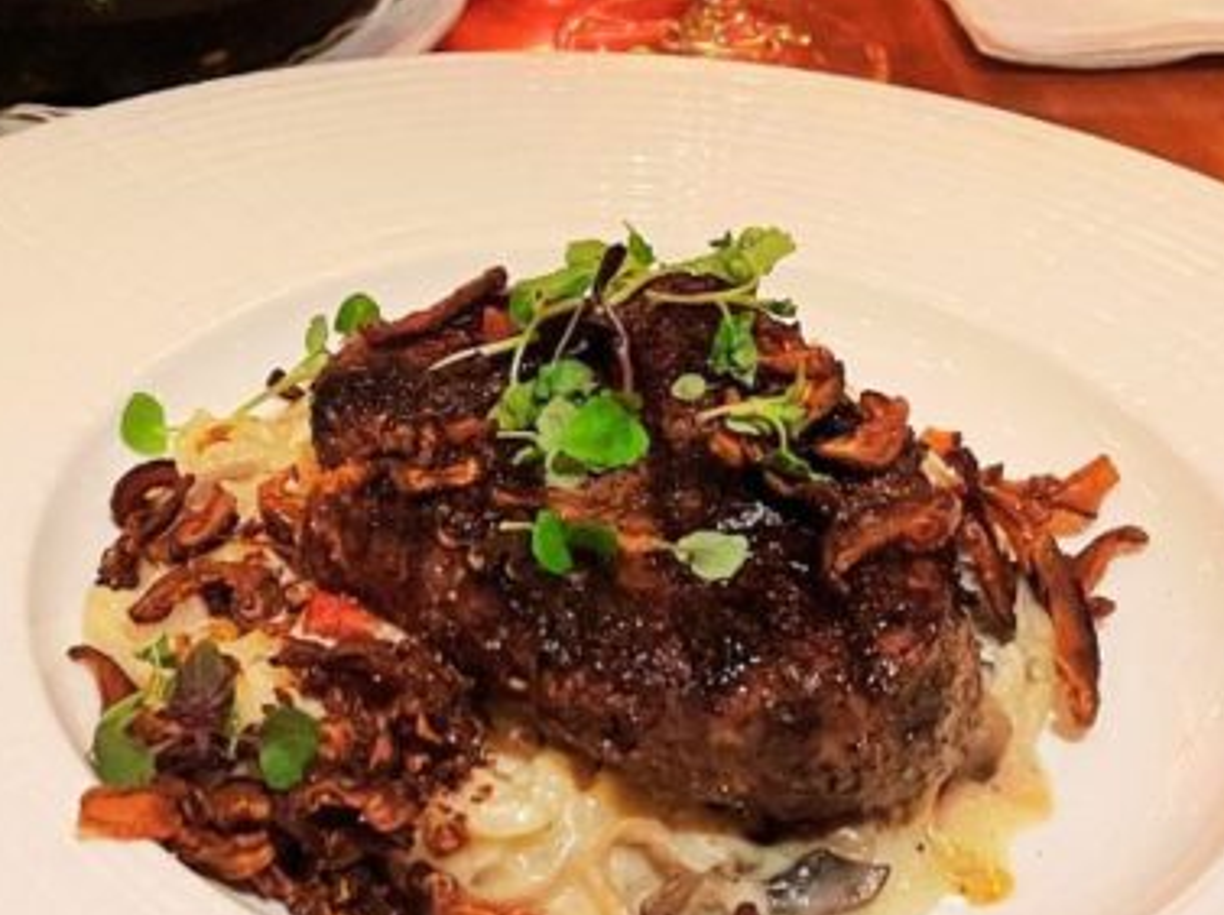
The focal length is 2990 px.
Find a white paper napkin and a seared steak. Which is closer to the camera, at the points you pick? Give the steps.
White paper napkin: pixel (1154, 27), depth ≈ 52.6 cm
Seared steak: pixel (644, 624), depth ≈ 37.8 cm
Compare the depths: 37.8 < 52.6
Closer: seared steak
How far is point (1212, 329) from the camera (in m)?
0.431
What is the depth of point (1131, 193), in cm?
45.6
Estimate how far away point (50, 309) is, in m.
0.422
